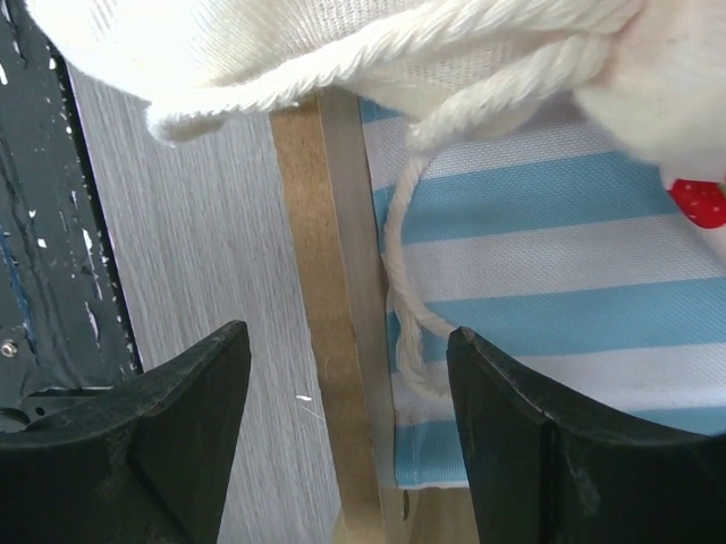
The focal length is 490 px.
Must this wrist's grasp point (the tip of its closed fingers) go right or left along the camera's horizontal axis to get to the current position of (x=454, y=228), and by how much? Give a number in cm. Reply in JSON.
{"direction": "right", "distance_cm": 3.2}

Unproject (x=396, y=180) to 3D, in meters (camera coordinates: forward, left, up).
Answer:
(0.142, -0.010, 0.026)

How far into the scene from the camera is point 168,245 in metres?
0.259

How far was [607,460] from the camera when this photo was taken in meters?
0.057

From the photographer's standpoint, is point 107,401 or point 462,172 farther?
point 462,172

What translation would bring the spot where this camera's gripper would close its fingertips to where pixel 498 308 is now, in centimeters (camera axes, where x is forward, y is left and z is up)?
(0.1, -4.6, 0.9)

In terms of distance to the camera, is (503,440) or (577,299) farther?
(577,299)

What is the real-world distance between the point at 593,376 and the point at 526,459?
0.080m

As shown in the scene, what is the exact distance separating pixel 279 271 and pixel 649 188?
0.564 feet

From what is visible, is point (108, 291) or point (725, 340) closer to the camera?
point (725, 340)

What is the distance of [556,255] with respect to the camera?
14.4 centimetres

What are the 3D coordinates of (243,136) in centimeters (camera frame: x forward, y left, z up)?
(23.5, 5.7, 6.5)

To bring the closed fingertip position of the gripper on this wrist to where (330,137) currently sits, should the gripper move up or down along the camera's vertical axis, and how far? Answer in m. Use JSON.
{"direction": "up", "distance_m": 0.051}

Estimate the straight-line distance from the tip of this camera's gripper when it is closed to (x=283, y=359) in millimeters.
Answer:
130

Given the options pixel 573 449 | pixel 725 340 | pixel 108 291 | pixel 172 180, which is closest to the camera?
pixel 573 449

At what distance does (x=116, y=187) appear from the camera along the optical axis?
0.253 meters

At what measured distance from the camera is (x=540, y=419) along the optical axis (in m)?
0.078

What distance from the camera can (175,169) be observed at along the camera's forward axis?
24.5cm

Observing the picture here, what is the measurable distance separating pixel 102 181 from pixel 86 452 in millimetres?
229

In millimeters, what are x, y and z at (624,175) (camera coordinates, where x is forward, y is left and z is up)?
(136, -72, 27)

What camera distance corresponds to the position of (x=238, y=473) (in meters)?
0.299

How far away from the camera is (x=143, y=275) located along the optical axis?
26.6 centimetres

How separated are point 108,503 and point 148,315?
8.93 inches

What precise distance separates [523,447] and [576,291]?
75 millimetres

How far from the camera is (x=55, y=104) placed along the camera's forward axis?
244 millimetres

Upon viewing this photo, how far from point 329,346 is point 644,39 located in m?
0.093

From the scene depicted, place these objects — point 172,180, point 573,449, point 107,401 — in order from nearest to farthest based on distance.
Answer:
point 573,449, point 107,401, point 172,180
